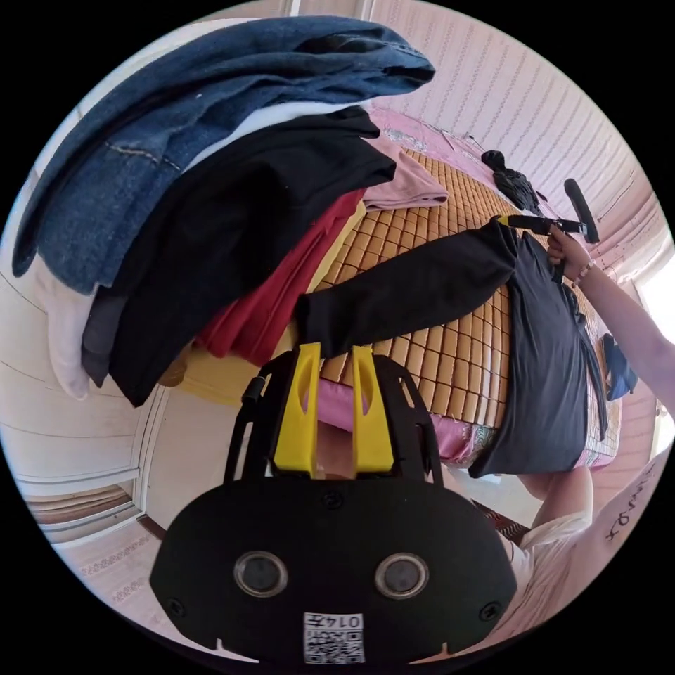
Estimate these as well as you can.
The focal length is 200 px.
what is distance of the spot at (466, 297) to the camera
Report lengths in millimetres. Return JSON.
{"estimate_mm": 303}
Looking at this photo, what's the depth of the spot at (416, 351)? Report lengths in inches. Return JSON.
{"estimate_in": 10.8}
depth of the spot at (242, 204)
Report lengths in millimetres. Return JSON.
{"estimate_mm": 89}
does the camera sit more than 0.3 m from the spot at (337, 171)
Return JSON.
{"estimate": false}
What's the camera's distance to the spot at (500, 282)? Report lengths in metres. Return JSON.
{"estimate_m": 0.322}
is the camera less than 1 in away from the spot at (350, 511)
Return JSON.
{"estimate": false}
